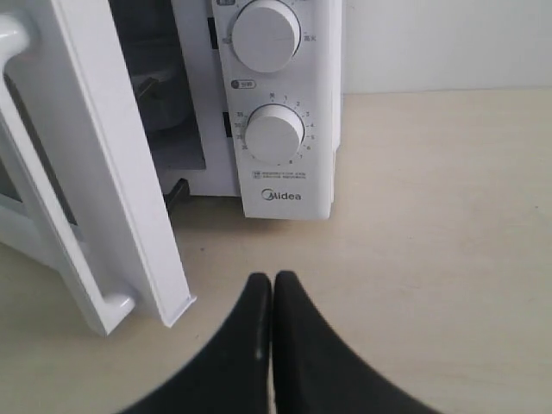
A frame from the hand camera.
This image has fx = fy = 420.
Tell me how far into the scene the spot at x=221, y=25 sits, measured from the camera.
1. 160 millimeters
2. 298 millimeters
2
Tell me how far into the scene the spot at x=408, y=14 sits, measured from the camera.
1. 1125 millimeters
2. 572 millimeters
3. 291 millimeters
2
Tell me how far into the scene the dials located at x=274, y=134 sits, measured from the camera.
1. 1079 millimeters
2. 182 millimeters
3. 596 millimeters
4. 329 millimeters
4
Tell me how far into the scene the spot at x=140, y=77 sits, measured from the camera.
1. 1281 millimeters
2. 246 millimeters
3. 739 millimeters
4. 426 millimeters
4
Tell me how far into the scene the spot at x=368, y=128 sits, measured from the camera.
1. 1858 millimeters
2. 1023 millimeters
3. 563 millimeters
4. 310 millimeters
3
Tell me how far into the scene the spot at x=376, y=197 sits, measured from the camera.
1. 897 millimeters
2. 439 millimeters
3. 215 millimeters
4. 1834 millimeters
2
